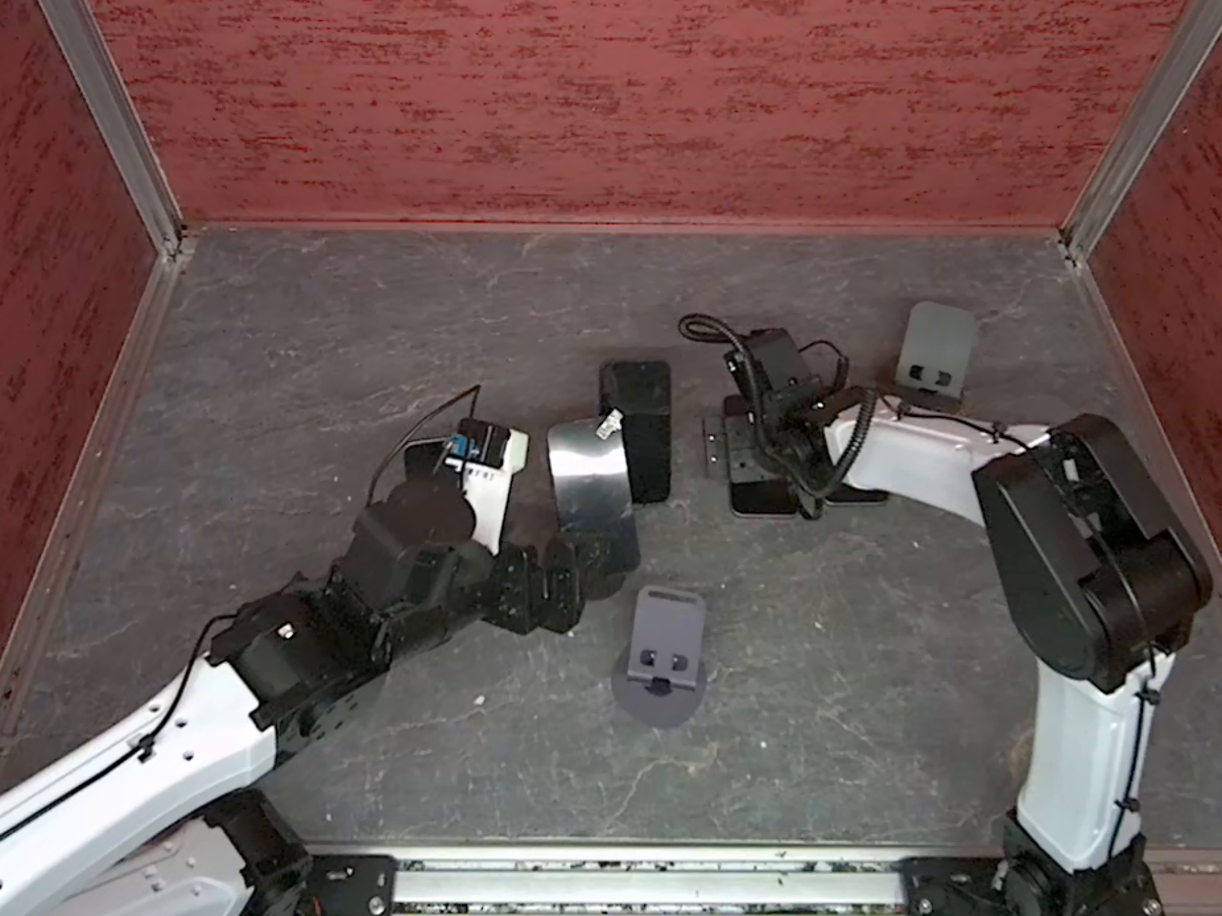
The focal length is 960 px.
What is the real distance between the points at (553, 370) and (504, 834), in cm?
48.1
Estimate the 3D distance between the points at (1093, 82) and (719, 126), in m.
0.427
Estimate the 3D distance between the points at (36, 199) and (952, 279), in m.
1.047
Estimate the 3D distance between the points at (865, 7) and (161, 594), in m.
0.928
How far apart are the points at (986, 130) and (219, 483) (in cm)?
96.3
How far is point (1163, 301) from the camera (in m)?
1.110
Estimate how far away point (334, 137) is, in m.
1.160
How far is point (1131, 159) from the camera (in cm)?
115.8
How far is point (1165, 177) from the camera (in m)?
1.111
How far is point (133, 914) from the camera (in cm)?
56.7
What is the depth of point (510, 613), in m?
0.677
